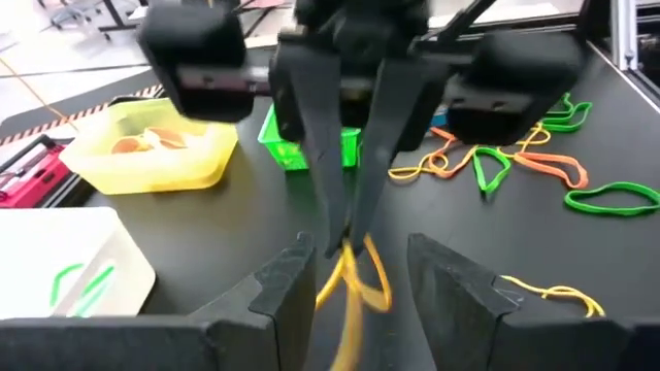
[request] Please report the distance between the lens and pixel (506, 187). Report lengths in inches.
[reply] 13.3 inches.
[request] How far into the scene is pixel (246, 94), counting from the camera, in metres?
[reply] The depth is 0.173 metres.
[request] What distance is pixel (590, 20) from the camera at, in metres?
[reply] About 0.507 metres.
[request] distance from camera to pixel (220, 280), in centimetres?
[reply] The depth is 31.3 centimetres.
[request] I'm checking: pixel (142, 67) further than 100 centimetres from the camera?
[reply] yes
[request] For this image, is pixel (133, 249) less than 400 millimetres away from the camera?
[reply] yes
